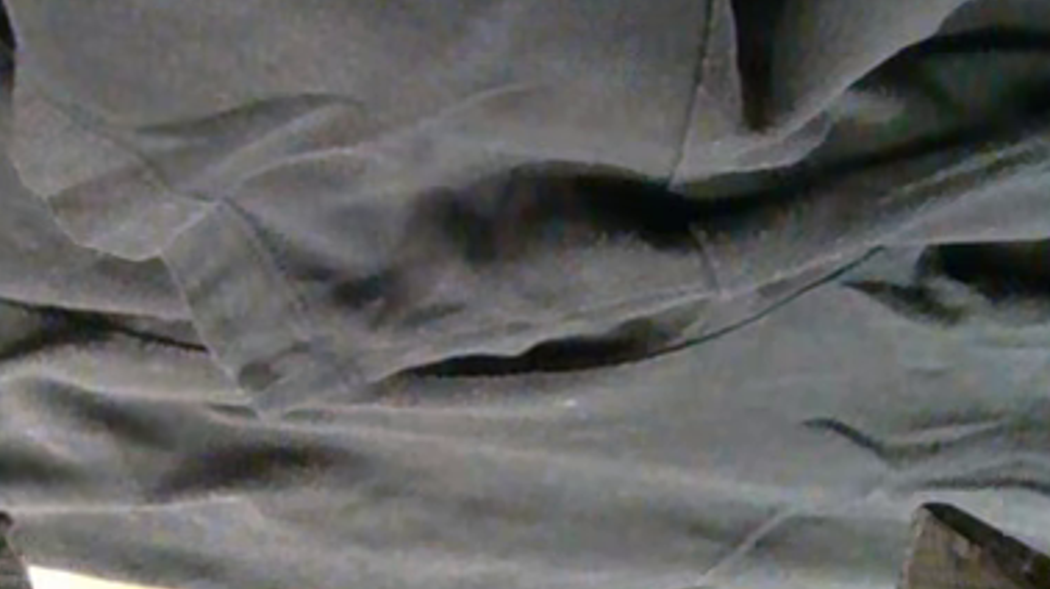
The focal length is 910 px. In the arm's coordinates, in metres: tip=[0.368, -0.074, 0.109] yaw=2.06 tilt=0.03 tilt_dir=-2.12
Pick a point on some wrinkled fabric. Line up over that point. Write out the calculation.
Wrinkled fabric: at (412, 154)
Where the gripper would land: (477, 200)
Offset right in the image ≈ -0.013 m
Offset up in the image ≈ 0.014 m
Image right, in the arm's axes = (cos(yaw), sin(yaw)) = (cos(2.06), sin(2.06)) = (-0.470, 0.883)
Image up, in the arm's axes = (-sin(yaw), cos(yaw)) = (-0.883, -0.470)
Move = offset right · image right + offset up · image up = -0.013 · (-0.470, 0.883) + 0.014 · (-0.883, -0.470) = (-0.006, -0.018) m
Goal = tip + move = (0.368, -0.074) + (-0.006, -0.018) = (0.362, -0.092) m
Length of the move = √((-0.006)² + (-0.018)²) = 0.019 m
Lined up before the move (within 0.02 m)? 0.019 < 0.02, so yes
